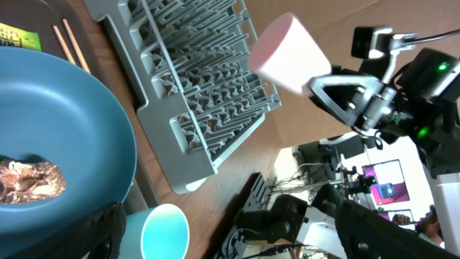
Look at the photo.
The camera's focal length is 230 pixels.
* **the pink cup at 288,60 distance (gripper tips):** 19.3 centimeters
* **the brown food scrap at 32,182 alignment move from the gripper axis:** 19.7 centimeters left, then 7.5 centimeters down
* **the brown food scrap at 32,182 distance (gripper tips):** 23.9 centimeters
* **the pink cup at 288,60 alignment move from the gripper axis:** 6.0 centimeters right, then 3.0 centimeters up
